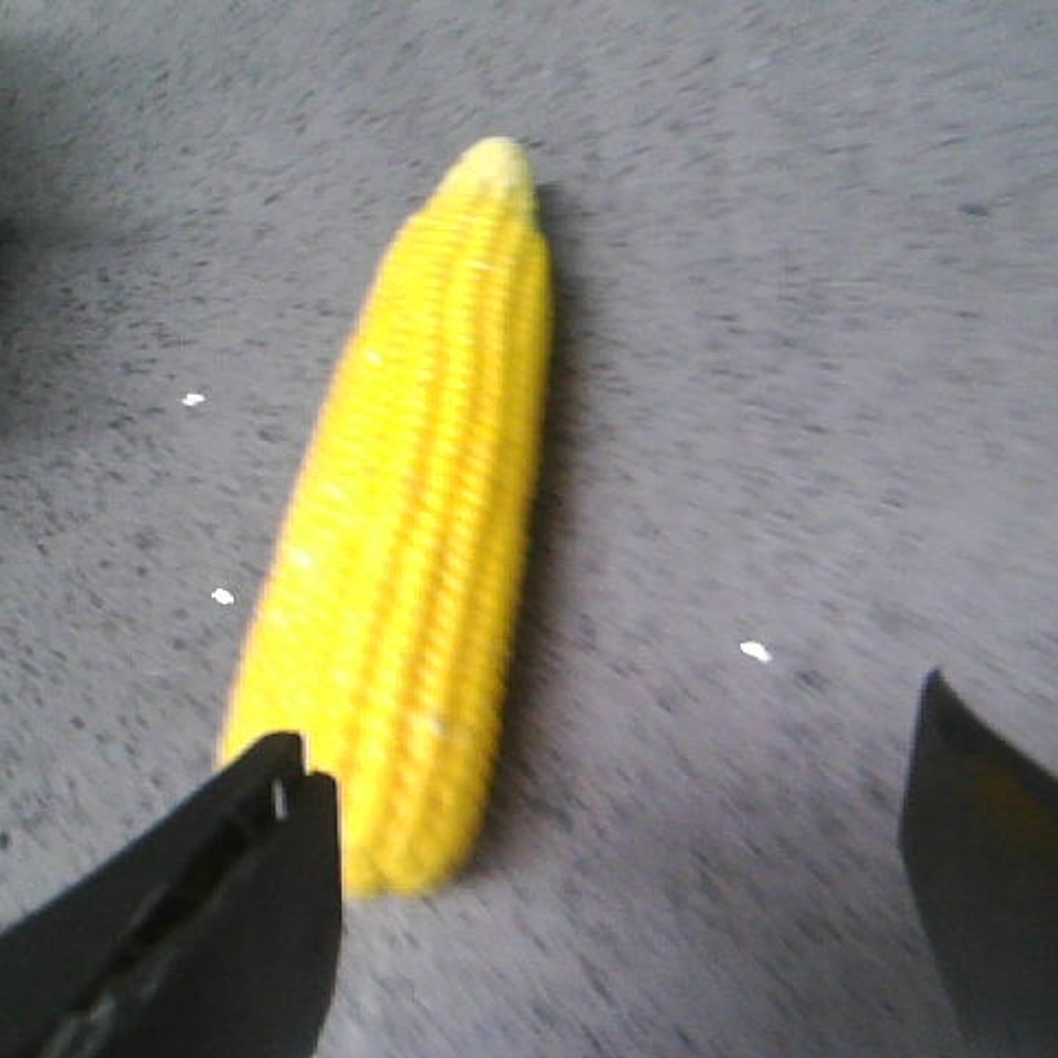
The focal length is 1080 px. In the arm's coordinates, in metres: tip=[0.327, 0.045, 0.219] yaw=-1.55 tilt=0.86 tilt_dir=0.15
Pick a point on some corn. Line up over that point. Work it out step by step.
Corn: at (417, 497)
Where the gripper would land: (710, 931)
Offset right in the picture ≈ -0.049 m
Offset up in the picture ≈ 0.077 m
Picture right, in the arm's axes = (cos(yaw), sin(yaw)) = (cos(-1.55), sin(-1.55)) = (0.021, -1.000)
Picture up, in the arm's axes = (-sin(yaw), cos(yaw)) = (1.000, 0.021)
Move = offset right * picture right + offset up * picture up = -0.049 * (0.021, -1.000) + 0.077 * (1.000, 0.021) = (0.076, 0.051) m
Target = tip + move = (0.327, 0.045) + (0.076, 0.051) = (0.403, 0.096) m
Distance to move = sqrt(0.076^2 + 0.051^2) = 0.092 m
Lined up before the move (within 0.02 m)? 0.092 >= 0.02, so no
